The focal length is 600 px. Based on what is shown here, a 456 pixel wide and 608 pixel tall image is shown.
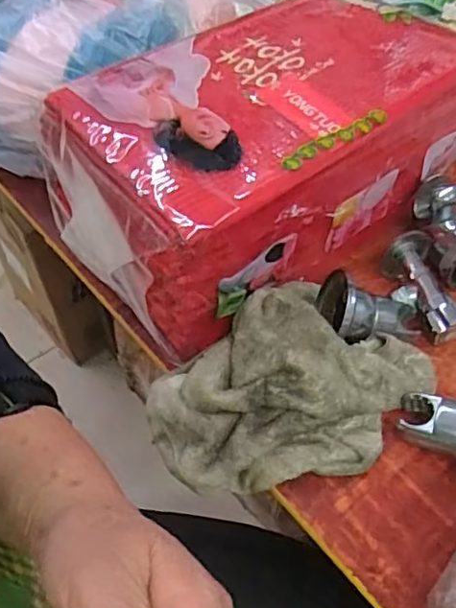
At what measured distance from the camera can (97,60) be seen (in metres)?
0.52

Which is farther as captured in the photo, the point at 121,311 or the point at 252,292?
the point at 121,311

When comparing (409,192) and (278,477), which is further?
(409,192)

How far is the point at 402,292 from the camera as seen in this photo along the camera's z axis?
0.49 m

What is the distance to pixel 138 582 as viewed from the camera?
0.669 ft

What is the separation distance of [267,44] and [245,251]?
0.610 ft

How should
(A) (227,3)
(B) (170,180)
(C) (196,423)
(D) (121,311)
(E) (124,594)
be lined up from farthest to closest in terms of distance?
1. (A) (227,3)
2. (D) (121,311)
3. (C) (196,423)
4. (B) (170,180)
5. (E) (124,594)

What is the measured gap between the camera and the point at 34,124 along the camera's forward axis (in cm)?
54.8

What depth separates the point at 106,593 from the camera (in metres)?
0.20

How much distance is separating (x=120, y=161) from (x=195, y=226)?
6.9 centimetres

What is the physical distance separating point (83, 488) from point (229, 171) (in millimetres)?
216

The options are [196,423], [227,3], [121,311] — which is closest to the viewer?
[196,423]

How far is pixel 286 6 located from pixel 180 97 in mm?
172

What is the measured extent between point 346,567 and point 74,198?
32.2 cm

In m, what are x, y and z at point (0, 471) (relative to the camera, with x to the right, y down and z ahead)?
(-0.105, 0.077, 0.276)

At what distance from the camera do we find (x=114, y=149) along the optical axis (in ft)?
1.26

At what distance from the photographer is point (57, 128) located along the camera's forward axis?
1.401 feet

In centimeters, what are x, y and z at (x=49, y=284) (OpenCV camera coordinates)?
(-27.2, -3.0, 91.7)

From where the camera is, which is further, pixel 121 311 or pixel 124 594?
pixel 121 311

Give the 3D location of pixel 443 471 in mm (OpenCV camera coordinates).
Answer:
(149, 116, 412)

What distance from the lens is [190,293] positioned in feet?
1.29

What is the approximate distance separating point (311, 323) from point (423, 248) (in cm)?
15.2

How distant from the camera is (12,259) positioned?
0.97 m
